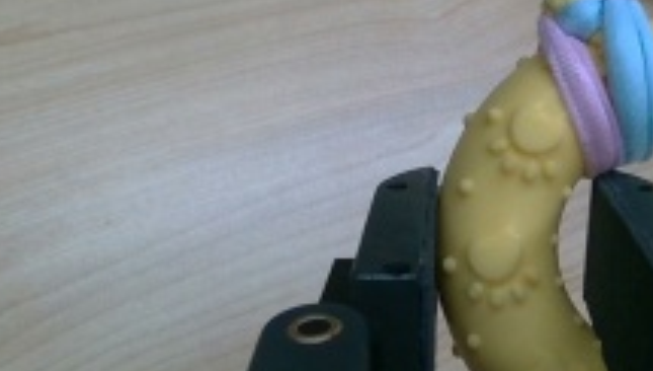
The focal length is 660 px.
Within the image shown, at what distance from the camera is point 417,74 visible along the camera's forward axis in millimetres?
261

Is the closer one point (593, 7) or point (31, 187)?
point (593, 7)

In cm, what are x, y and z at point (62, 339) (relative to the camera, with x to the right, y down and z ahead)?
(-8.6, 5.1, 23.8)

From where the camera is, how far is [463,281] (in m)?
0.082

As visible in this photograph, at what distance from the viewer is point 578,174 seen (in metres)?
0.082

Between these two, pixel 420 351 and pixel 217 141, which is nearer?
pixel 420 351

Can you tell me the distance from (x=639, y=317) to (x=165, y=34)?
9.39 inches

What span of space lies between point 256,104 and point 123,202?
0.059 m

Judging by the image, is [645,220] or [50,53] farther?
[50,53]

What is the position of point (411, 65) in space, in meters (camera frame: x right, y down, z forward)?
(0.035, -0.048, 0.262)

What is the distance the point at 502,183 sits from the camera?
3.17 inches

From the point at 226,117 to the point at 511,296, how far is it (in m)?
0.194

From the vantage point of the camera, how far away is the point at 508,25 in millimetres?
265

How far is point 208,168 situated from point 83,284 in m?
0.057

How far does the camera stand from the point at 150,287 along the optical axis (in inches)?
9.50

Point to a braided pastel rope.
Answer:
(630, 59)

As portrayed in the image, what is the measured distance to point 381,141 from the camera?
0.252 m

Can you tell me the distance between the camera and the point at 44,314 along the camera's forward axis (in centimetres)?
24.1
